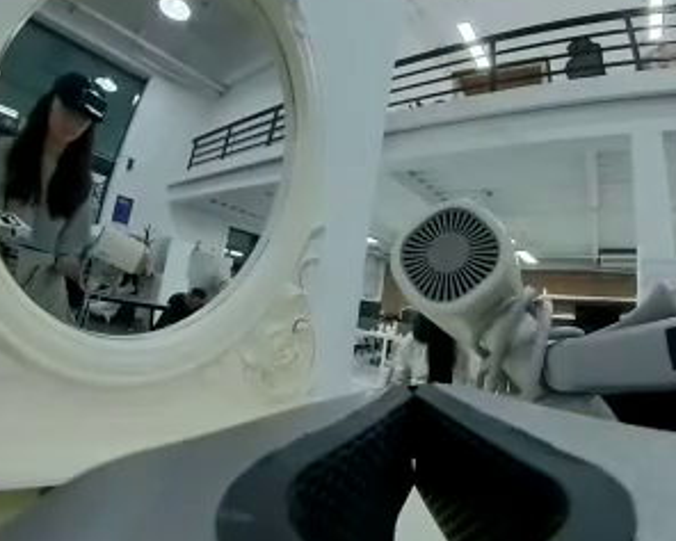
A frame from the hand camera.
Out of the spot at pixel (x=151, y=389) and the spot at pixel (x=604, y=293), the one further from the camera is the spot at pixel (x=604, y=293).
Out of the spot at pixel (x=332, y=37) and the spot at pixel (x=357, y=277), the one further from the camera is the spot at pixel (x=357, y=277).
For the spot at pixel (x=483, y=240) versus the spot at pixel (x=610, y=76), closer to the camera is the spot at pixel (x=483, y=240).
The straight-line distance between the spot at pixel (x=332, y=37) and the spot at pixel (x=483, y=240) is 652 millimeters.
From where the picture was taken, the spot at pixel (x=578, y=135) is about 1948 millimeters away.
